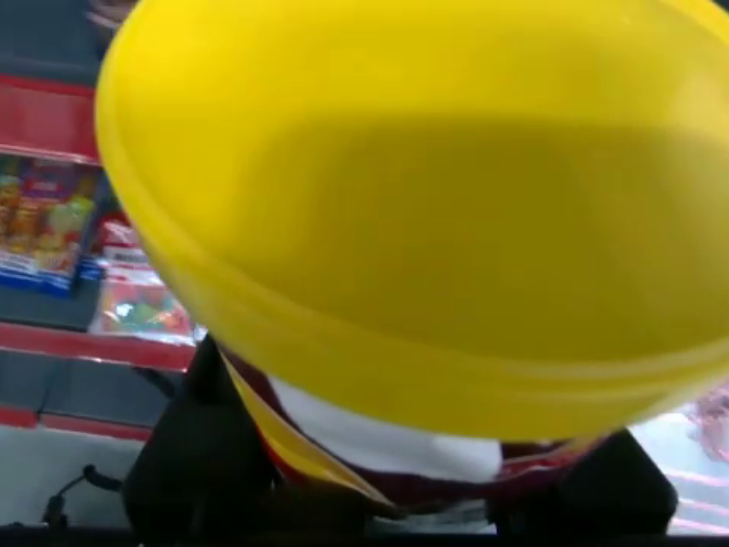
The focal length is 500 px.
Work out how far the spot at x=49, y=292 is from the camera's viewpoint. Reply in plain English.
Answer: It's 592 millimetres away.
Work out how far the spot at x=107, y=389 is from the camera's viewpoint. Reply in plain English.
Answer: Depth: 935 millimetres.
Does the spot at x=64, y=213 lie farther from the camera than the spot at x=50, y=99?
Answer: yes
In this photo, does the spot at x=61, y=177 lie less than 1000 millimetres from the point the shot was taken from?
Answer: yes
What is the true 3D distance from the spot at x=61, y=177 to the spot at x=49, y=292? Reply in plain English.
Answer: Around 163 millimetres.
